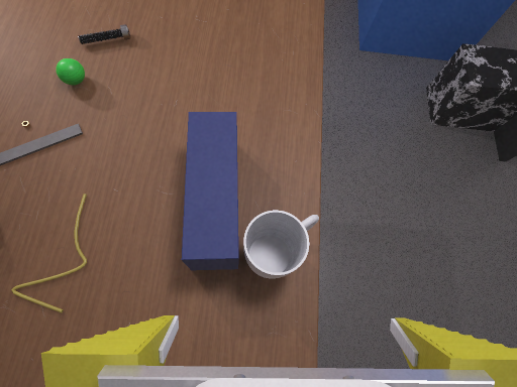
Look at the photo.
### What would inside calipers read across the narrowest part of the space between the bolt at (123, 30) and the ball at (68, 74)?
2 in

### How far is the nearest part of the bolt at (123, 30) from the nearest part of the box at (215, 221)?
10 in

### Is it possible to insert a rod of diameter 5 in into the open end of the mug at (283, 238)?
nope

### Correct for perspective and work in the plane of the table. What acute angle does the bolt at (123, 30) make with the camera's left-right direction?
17 degrees

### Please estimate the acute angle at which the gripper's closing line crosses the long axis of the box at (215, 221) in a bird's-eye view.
87 degrees

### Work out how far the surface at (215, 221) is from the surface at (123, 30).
17 in

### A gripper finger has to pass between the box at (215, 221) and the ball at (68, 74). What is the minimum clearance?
9 in

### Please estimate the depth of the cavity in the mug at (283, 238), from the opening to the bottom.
4 in

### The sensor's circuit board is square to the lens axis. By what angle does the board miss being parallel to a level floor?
21 degrees

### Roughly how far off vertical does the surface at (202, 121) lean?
90 degrees

